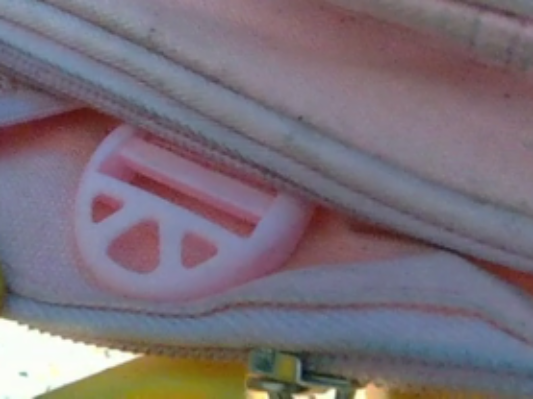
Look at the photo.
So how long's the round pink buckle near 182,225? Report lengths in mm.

Somewhere around 28 mm.

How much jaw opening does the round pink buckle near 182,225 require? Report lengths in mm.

About 18 mm.

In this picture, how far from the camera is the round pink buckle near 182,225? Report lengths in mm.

I'd estimate 75 mm.

